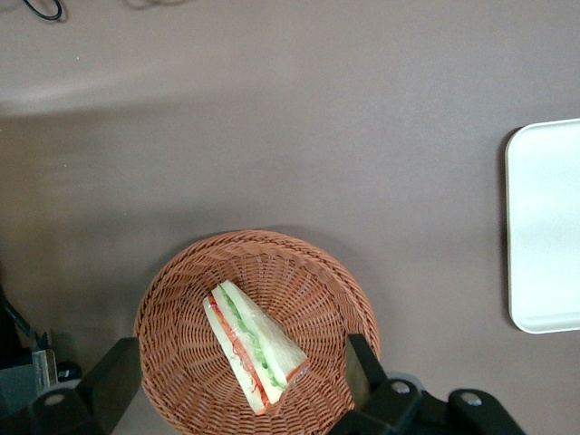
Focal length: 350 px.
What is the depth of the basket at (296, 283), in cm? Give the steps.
Physical span ≈ 28.6 cm
Edges: (134, 332), (377, 332)
Apparent span = 377 − 134 = 243 px
Depth = focal length × physical span / apparent span = 350 × 28.6 / 243 = 41.2 cm
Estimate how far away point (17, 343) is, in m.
0.48
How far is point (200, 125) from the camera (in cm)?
43.1
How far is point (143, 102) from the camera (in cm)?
42.8
